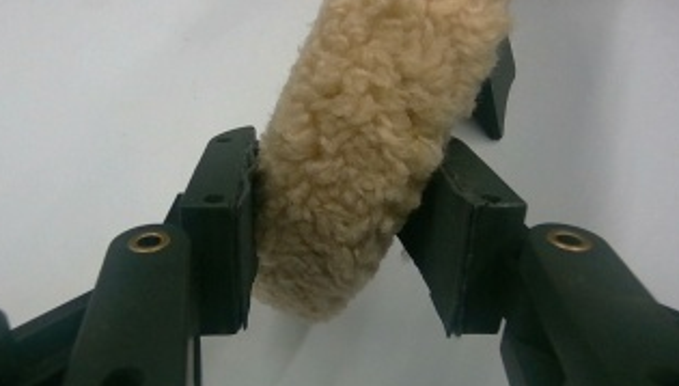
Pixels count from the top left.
What depth would a depth sensor at the camera report for the surface at (511, 359) in centimeters? Number only. 8.1
what is distance of the surface at (516, 212) to the camera
Measure in centimeters. Number only. 8.4
If you stretched a string from the surface at (80, 98) straight to the surface at (22, 167), how long would it be in centimeters? Number only. 5.1
Report the depth value at the surface at (669, 175). Measure in centimeters. Number only. 20.5
How far is the surface at (516, 212) from the surface at (669, 175) in centimeters? Number only. 16.1
Which object, the surface at (80, 98) or the surface at (22, 167), has more distance to the camera? surface at (80, 98)
Could you check if the surface at (555, 281) is closer to the camera than 3 cm? (Y/N) N
